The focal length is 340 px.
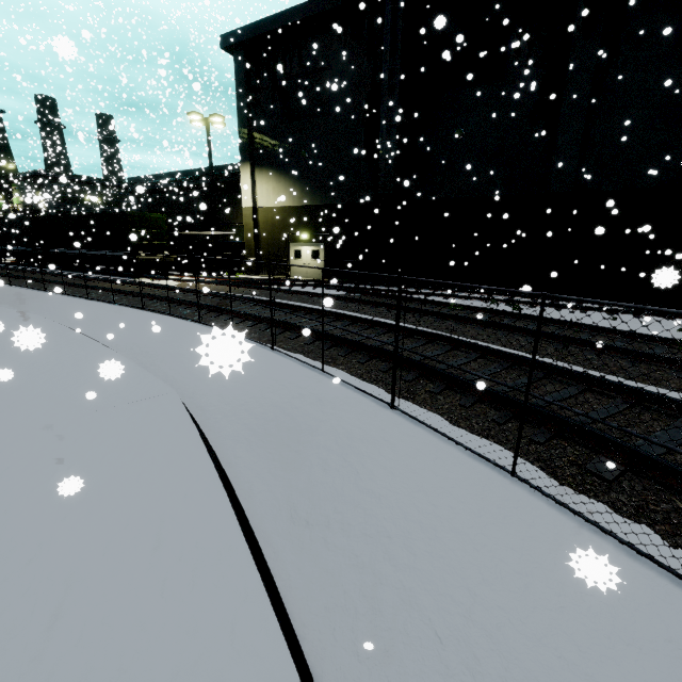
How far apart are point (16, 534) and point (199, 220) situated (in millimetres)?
32536

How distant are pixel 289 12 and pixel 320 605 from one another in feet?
90.9

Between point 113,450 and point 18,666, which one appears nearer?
point 18,666

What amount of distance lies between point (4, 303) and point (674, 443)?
22.1 meters

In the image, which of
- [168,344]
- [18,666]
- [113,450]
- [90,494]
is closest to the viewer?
[18,666]

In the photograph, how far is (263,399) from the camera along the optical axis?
589 centimetres

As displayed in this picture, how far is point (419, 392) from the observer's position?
596 centimetres

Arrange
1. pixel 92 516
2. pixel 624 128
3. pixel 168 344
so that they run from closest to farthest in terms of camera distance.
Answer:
pixel 92 516 < pixel 168 344 < pixel 624 128

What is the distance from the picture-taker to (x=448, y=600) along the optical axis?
2.53 m

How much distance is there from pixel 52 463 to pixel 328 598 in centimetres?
330

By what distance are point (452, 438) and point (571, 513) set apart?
4.78ft

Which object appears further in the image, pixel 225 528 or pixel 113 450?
pixel 113 450

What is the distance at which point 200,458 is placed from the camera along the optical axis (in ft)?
12.6

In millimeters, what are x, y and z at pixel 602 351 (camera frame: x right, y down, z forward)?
(6173, 239, 8047)

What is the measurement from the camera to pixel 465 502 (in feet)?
11.5

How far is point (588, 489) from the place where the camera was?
3682 millimetres

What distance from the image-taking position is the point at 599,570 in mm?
1404

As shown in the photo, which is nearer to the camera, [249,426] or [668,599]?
[668,599]

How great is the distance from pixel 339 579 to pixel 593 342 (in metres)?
8.31

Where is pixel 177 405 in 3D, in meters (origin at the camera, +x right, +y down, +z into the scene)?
(-2.44, 0.96, 5.08)

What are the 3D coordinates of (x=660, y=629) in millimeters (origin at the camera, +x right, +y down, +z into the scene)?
(2197, 1985, 2348)

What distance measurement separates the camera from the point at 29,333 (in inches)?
97.8

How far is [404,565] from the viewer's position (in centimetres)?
282
